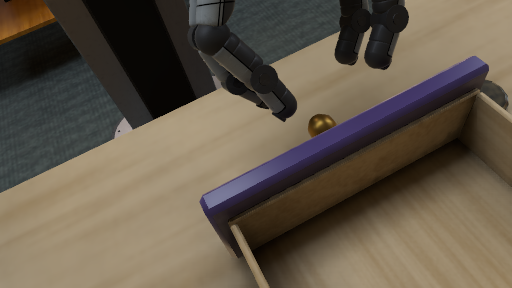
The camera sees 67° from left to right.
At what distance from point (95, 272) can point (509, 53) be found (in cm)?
35.9

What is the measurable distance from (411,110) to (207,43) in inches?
4.45

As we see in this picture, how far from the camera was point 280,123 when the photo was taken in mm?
312

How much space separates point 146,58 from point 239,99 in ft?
2.371

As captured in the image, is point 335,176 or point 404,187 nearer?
point 335,176

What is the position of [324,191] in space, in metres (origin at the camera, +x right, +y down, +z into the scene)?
(0.039, 0.027, 0.218)

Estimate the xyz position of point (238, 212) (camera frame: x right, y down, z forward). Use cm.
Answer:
(-0.9, 3.5, 19.9)

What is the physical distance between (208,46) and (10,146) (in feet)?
5.743

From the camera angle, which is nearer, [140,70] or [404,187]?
[404,187]

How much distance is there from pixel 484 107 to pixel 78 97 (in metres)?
1.787

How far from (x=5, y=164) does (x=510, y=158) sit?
5.858ft

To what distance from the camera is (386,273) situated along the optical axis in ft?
0.695

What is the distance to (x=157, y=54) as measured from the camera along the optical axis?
989 millimetres

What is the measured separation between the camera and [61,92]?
5.818 ft

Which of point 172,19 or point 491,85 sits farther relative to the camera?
point 172,19

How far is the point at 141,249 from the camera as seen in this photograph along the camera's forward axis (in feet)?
0.879

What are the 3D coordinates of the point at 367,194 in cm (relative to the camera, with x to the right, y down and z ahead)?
(6.9, 3.1, 24.0)

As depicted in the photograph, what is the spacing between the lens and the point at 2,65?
1.971 meters

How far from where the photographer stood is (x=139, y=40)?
3.080ft

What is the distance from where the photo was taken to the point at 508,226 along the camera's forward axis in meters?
0.216

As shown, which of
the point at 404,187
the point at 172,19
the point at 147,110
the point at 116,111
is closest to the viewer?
the point at 404,187

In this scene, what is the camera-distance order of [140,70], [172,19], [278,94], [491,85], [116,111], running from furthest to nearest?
1. [116,111]
2. [140,70]
3. [172,19]
4. [491,85]
5. [278,94]

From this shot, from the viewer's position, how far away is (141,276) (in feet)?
0.842
